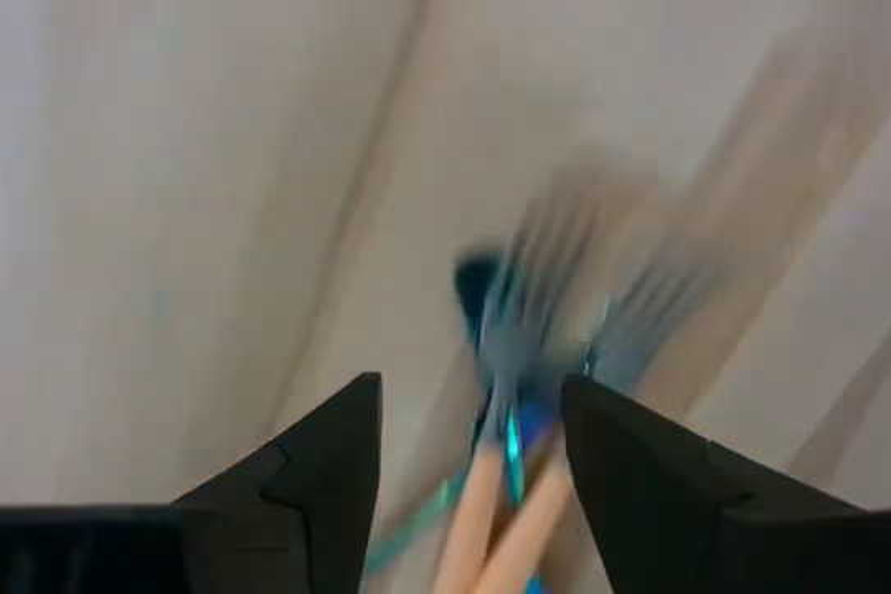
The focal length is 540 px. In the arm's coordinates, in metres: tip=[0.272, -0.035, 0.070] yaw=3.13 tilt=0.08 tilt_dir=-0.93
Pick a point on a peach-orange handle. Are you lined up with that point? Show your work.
Peach-orange handle: pixel (522, 545)
Spot straight below the gripper: (467, 292)
Error right in the picture ≈ 0.024 m
Error up in the picture ≈ -0.105 m
Picture right, in the arm's axes = (cos(yaw), sin(yaw)) = (cos(3.13), sin(3.13)) = (-1.000, 0.012)
Picture up, in the arm's axes = (-sin(yaw), cos(yaw)) = (-0.012, -1.000)
Move = error right * picture right + error up * picture up = 0.024 * (-1.000, 0.012) + (-0.105) * (-0.012, -1.000) = (-0.023, 0.105) m
Target = tip + move = (0.272, -0.035) + (-0.023, 0.105) = (0.249, 0.070) m
Distance to move = sqrt((-0.023)^2 + 0.105^2) = 0.107 m
Lined up (within 0.02 m)? 0.107 >= 0.02, so no
